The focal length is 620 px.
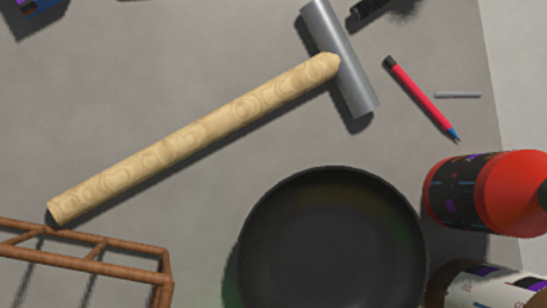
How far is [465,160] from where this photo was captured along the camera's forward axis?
1.851 feet

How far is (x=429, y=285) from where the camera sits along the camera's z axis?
23.88 inches

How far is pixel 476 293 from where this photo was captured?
1.728 ft

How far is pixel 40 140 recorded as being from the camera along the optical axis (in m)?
0.550

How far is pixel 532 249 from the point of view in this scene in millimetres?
1334

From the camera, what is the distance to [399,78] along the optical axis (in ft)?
1.999

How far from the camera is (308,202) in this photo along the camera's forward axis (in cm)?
58.4
